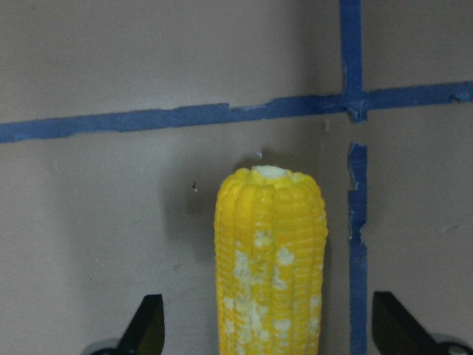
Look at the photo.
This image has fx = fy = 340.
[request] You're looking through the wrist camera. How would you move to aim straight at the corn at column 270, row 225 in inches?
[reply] 0.0 in to the right, then 1.6 in up
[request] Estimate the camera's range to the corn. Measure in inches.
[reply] 5.5 in
